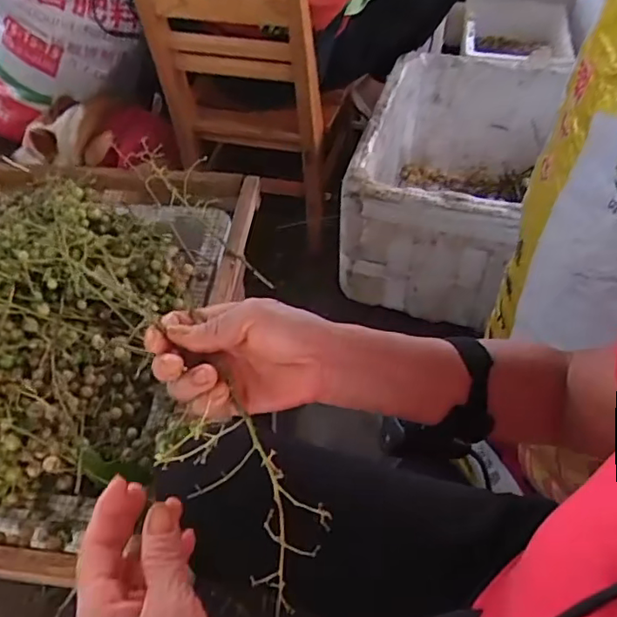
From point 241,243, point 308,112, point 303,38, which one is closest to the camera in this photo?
point 241,243

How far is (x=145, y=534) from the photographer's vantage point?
1.038 feet

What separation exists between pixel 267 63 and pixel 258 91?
0.08m

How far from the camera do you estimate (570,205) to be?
0.51m

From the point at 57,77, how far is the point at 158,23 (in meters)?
0.50

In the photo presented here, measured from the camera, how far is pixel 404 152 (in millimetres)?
1234

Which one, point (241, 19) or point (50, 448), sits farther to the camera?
point (241, 19)

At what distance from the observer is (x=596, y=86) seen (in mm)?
446

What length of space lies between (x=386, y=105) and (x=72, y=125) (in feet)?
2.42

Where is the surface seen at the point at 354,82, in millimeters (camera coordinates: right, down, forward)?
(92, -454, 1163)

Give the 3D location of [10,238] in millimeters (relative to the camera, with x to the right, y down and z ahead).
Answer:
(-350, -83, 682)

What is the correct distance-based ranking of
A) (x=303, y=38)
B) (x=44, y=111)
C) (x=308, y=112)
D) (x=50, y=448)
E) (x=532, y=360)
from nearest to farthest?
(x=532, y=360) → (x=50, y=448) → (x=303, y=38) → (x=308, y=112) → (x=44, y=111)

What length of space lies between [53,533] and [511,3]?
1.44m

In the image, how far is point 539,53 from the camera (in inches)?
41.37

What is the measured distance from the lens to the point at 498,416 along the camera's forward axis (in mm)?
411

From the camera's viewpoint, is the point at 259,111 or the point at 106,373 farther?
the point at 259,111

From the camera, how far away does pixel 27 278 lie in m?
0.66

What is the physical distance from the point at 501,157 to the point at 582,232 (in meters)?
0.78

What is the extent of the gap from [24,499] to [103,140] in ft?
3.00

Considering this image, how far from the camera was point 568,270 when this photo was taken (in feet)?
1.72

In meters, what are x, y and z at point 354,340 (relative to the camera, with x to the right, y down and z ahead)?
(0.030, 0.021, 0.380)

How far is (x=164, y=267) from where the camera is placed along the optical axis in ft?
2.39

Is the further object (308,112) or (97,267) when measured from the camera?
(308,112)
